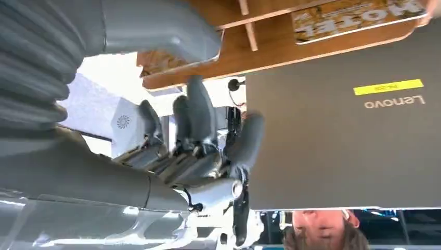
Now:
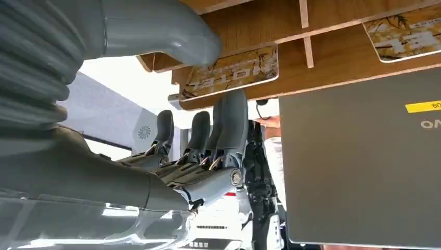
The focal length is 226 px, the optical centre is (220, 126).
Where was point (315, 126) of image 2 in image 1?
[276, 108]
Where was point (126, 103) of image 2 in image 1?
[103, 92]
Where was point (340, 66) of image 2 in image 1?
[279, 49]
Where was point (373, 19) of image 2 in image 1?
[299, 8]
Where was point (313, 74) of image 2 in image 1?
[257, 56]
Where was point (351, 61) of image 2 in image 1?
[288, 45]
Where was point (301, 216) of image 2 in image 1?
[261, 188]
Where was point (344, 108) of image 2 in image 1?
[302, 91]
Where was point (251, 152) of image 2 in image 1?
[232, 139]
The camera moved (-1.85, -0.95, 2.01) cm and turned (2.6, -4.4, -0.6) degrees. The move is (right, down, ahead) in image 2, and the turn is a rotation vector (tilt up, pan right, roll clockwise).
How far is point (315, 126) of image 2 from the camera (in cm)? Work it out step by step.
Same point in image 1: (276, 108)
Lens distortion: small
Corrected for the turn = (276, 108) rotated by (-2.6, 4.4, 0.6) degrees = (295, 119)
Parallax in x = 295 - 315 = -20 px
Pixels from centre = 295 - 220 = 75 px
Depth = (focal length * move right - pixels from centre * move ahead) / parallax = (226 * (-1.85) - 75 * 2.01) / (-20) = (-418.1 - 150.75) / (-20) = -568.85 / (-20) = 28.4 cm
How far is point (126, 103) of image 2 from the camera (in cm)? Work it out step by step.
Same point in image 1: (103, 92)
Lens distortion: small
Corrected for the turn = (103, 92) rotated by (-2.6, 4.4, 0.6) degrees = (125, 102)
Parallax in x = 125 - 126 = -1 px, too small to triangulate
Depth: about 236.5 cm
